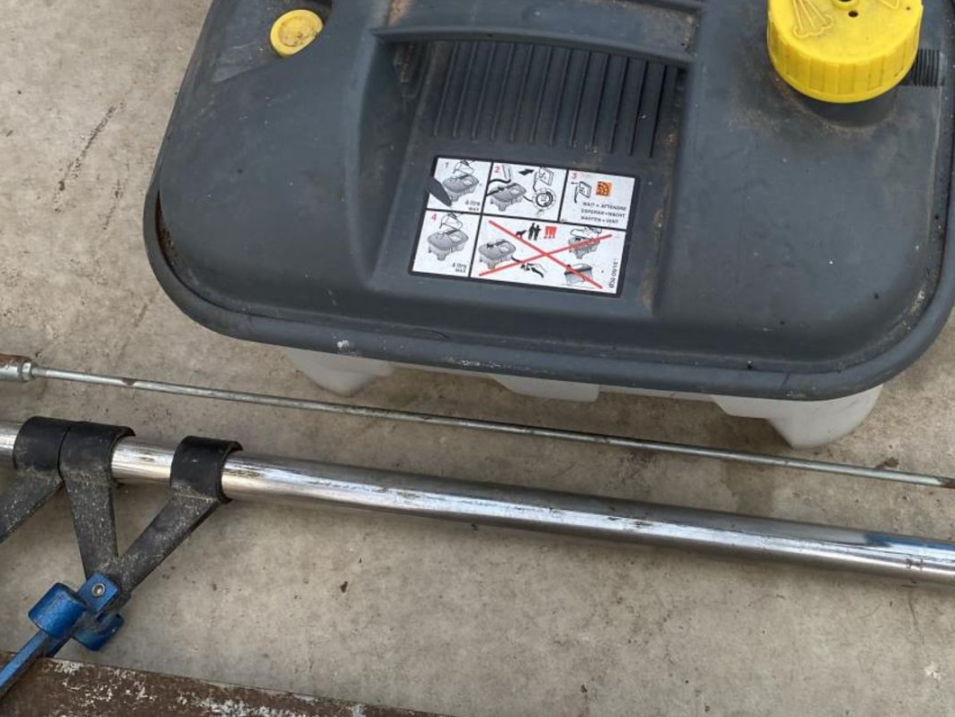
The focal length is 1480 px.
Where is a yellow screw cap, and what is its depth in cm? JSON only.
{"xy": [844, 21], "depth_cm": 60.8}
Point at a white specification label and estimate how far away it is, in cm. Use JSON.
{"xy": [526, 225], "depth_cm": 63.4}
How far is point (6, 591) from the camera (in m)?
0.783
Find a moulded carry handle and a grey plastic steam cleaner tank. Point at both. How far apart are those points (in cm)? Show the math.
Moulded carry handle: pixel (542, 16), depth ≈ 63.5 cm
Grey plastic steam cleaner tank: pixel (574, 150), depth ≈ 64.4 cm
Difference in the image plane ≈ 5.8 cm
Depth difference = 64.4 - 63.5 = 0.9 cm
Straight-line distance = sqrt(difference in the image plane^2 + depth difference^2) = sqrt(5.8^2 + 0.9^2) = 5.9 cm
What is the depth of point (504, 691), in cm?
75.1
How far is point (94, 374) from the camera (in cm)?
82.0
